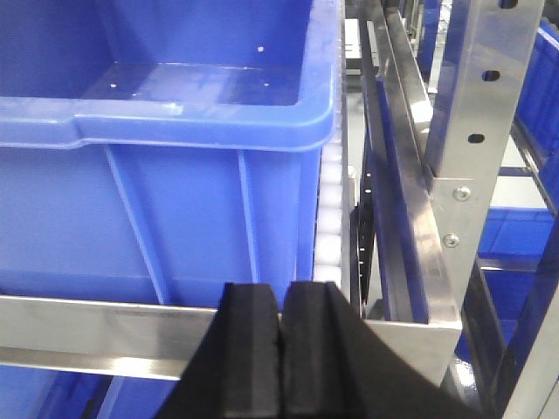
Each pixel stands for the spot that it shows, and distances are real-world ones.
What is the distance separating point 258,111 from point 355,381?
14.0 centimetres

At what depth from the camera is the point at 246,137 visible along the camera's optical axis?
191 millimetres

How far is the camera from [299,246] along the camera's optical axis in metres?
0.26

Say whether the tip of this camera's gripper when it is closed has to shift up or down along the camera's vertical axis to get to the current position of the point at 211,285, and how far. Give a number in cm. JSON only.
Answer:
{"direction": "down", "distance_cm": 2.9}

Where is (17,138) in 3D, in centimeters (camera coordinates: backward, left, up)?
(-19.9, 11.9, 2.6)

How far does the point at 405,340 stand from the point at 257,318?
21.3 centimetres

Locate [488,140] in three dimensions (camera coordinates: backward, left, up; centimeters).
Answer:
(-34.4, -16.7, 4.3)

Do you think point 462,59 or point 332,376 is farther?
point 462,59

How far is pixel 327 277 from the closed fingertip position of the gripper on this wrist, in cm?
20.0

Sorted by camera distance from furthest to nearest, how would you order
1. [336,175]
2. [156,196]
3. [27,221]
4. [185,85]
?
1. [185,85]
2. [336,175]
3. [27,221]
4. [156,196]

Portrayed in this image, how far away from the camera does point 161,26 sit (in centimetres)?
62.5

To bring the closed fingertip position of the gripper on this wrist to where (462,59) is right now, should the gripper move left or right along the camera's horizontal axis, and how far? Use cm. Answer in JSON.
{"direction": "right", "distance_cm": 13.4}

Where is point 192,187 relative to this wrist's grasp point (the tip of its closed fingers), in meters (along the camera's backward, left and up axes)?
(-0.107, 0.045, 0.034)

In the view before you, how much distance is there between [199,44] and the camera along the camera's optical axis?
641 mm

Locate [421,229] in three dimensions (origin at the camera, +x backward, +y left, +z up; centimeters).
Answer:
(-33.5, -11.1, -2.7)

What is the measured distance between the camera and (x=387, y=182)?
458 millimetres

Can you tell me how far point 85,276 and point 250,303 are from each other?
0.23m

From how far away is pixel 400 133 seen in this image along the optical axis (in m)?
0.47

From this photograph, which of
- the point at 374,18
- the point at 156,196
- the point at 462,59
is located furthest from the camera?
the point at 374,18

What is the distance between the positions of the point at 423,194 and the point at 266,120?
0.23 meters

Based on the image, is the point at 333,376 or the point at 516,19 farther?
the point at 516,19

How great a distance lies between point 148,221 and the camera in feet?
0.81

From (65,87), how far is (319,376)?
564 millimetres

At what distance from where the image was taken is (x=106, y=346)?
31.3 cm

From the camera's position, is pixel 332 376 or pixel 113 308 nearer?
pixel 332 376

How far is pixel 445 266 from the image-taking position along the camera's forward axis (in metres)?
0.31

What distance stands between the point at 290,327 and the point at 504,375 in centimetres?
47.0
